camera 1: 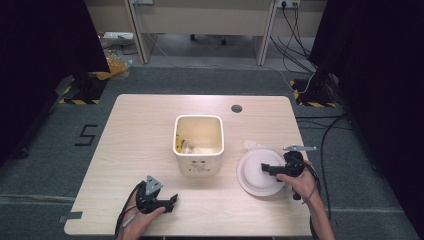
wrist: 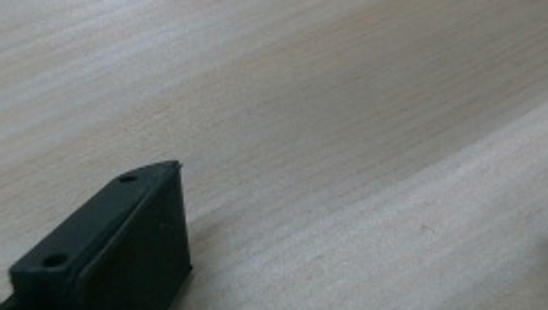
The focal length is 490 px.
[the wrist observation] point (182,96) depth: 12.9 cm
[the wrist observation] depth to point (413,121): 11.9 cm
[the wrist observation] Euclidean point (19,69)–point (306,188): 8.3 cm
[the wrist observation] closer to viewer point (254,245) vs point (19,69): Point (254,245)
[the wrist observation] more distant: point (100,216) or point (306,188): Point (306,188)
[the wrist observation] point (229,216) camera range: 11.2 cm
